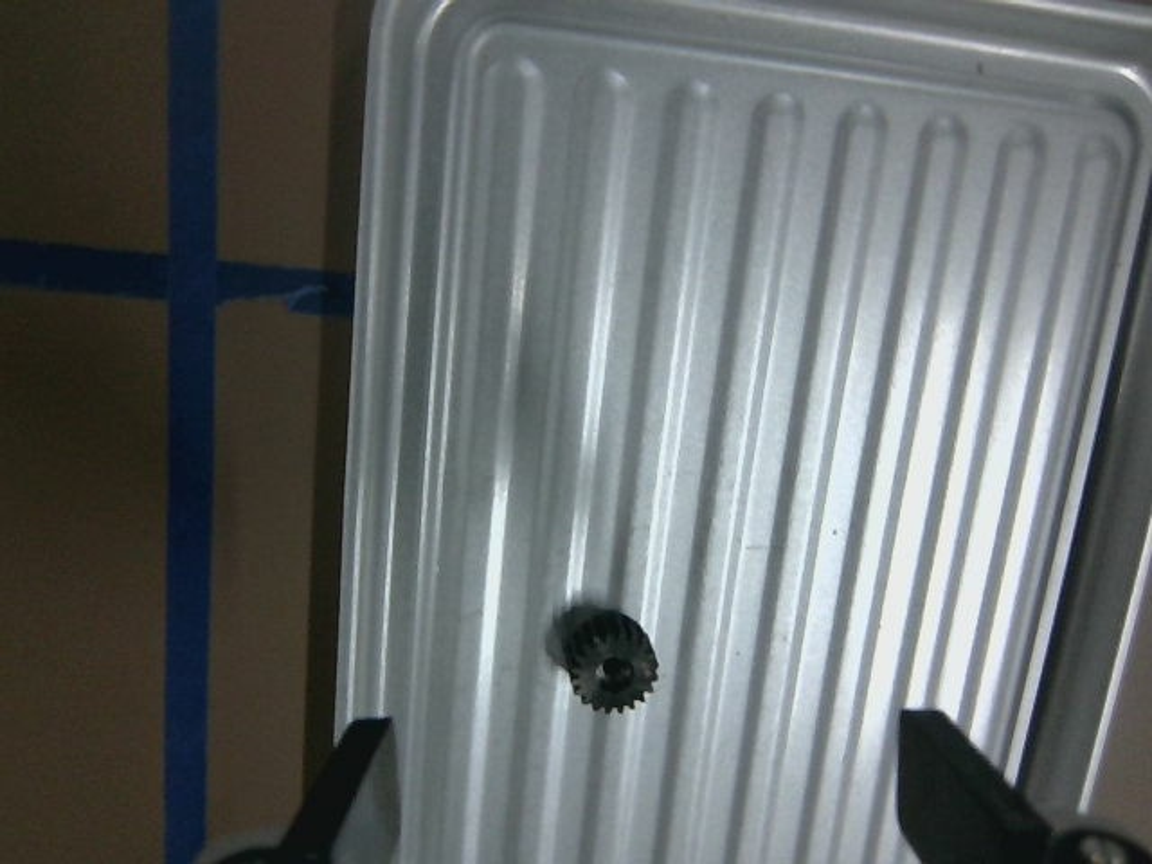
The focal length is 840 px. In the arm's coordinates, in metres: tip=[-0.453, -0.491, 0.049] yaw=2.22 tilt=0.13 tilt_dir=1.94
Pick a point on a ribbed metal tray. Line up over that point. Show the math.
Ribbed metal tray: at (742, 292)
Spot straight below the gripper: (608, 649)
Gap right in the image ~ 0.034 m
Gap up in the image ~ 0.083 m
Image right, in the arm's axes = (cos(yaw), sin(yaw)) = (cos(2.22), sin(2.22)) = (-0.605, 0.797)
Image up, in the arm's axes = (-sin(yaw), cos(yaw)) = (-0.797, -0.605)
Move = gap right * image right + gap up * image up = 0.034 * (-0.605, 0.797) + 0.083 * (-0.797, -0.605) = (-0.087, -0.023) m
Goal = tip + move = (-0.453, -0.491) + (-0.087, -0.023) = (-0.540, -0.514) m
Length of the move = sqrt((-0.087)**2 + (-0.023)**2) = 0.090 m
Lined up before moving (within 0.02 m)? 0.090 >= 0.02, so no
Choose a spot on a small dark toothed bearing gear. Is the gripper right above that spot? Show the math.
Small dark toothed bearing gear: at (609, 657)
Spot straight below the gripper: (608, 649)
Gap right in the image ~ 0.000 m
Gap up in the image ~ -0.002 m
Image right, in the arm's axes = (cos(yaw), sin(yaw)) = (cos(2.22), sin(2.22)) = (-0.605, 0.797)
Image up, in the arm's axes = (-sin(yaw), cos(yaw)) = (-0.797, -0.605)
Move = gap right * image right + gap up * image up = 0.000 * (-0.605, 0.797) + (-0.002) * (-0.797, -0.605) = (0.002, 0.001) m
Goal = tip + move = (-0.453, -0.491) + (0.002, 0.001) = (-0.451, -0.490) m
Length of the move = sqrt(0.002**2 + 0.001**2) = 0.002 m
Lined up (within 0.02 m)? 0.002 < 0.02, so yes
